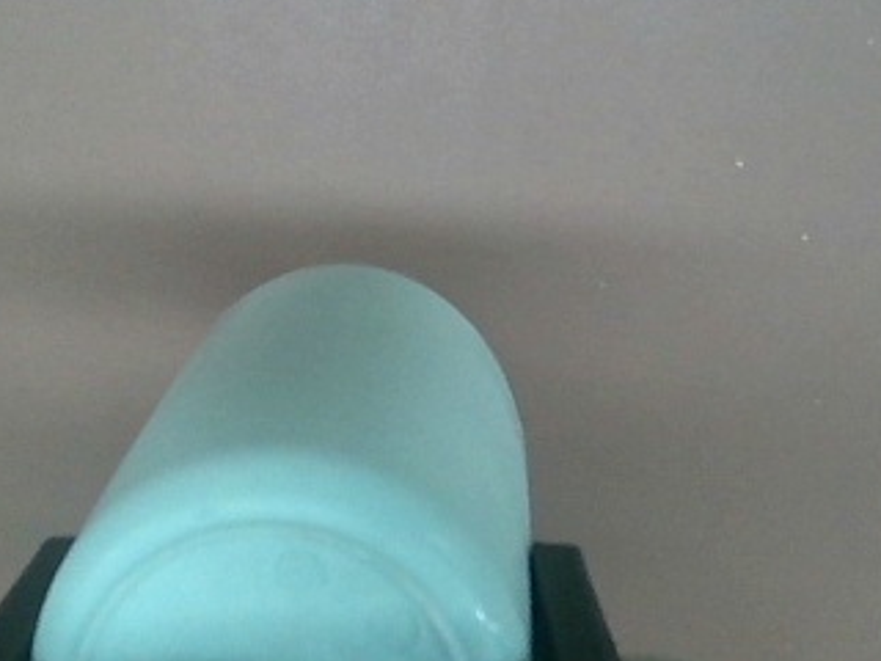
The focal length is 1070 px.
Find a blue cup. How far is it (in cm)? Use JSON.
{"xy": [282, 643], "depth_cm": 11.7}
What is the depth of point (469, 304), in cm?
34.1
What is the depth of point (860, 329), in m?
0.341
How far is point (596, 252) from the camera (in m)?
0.338
